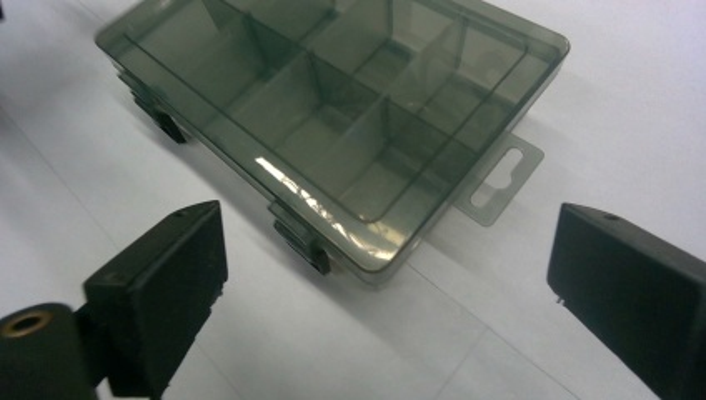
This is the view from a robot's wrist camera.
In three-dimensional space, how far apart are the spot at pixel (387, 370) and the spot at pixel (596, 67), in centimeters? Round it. 20
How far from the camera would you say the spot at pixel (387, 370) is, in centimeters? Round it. 15
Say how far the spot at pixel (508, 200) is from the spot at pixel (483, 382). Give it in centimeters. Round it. 8
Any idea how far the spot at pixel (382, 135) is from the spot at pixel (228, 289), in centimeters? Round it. 11
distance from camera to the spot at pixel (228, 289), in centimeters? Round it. 18
